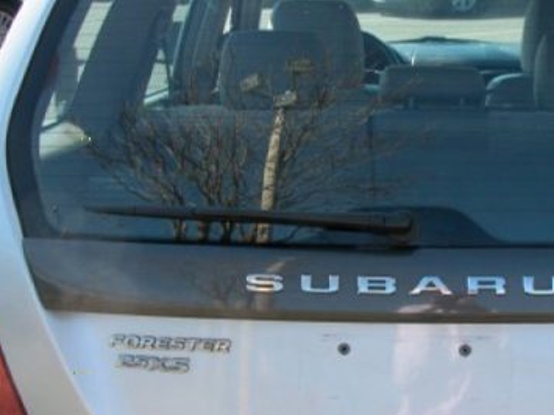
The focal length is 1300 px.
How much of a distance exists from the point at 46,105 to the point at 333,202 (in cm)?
64

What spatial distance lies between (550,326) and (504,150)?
38 cm

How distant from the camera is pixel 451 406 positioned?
7.94 feet

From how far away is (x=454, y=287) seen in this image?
7.80ft

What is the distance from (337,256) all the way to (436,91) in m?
0.49

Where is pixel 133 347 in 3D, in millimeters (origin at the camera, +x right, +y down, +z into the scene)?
(-273, 266, 2500)

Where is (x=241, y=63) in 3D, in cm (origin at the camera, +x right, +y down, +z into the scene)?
(-8, -31, 284)

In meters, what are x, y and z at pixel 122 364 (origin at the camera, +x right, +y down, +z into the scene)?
(-0.29, 0.30, 2.51)

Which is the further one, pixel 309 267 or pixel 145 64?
pixel 145 64

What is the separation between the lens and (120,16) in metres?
2.87

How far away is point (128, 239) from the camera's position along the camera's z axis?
253 cm

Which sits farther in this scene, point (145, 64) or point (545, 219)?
point (145, 64)

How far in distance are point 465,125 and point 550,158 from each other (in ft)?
0.61

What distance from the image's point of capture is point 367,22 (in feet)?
11.0

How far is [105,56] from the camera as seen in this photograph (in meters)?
2.84

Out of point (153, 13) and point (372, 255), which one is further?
point (153, 13)

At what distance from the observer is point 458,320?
2.38 m

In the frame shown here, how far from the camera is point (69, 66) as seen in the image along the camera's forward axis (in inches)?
108

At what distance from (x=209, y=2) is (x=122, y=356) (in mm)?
1173

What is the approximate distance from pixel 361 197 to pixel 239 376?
41cm

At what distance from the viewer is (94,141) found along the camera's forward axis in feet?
8.78
